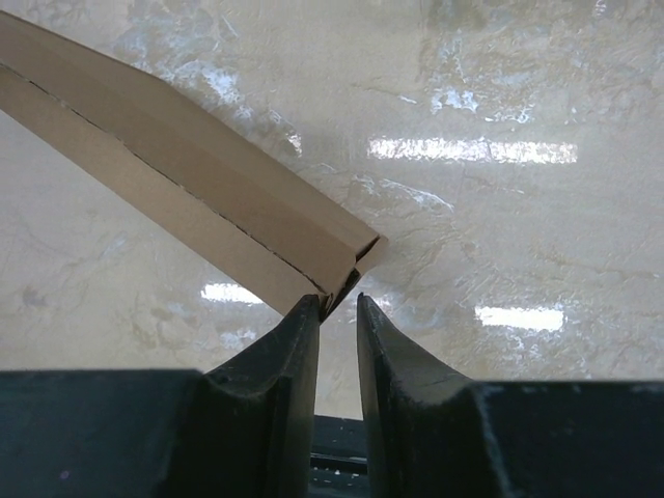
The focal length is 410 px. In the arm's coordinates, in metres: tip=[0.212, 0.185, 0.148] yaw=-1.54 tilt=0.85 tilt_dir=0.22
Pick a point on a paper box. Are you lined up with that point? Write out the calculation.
Paper box: at (208, 197)
Spot straight below the gripper: (341, 300)
Gap right in the image ≈ -0.055 m
Gap up in the image ≈ 0.040 m
Image right, in the arm's axes = (cos(yaw), sin(yaw)) = (cos(-1.54), sin(-1.54)) = (0.031, -1.000)
Image up, in the arm's axes = (-sin(yaw), cos(yaw)) = (1.000, 0.031)
Move = gap right × image right + gap up × image up = -0.055 × (0.031, -1.000) + 0.040 × (1.000, 0.031) = (0.038, 0.056) m
New position = tip + move = (0.212, 0.185) + (0.038, 0.056) = (0.250, 0.241) m
Distance to move = √(0.038² + 0.056²) = 0.068 m
Lined up (within 0.02 m)? 0.068 ≥ 0.02, so no
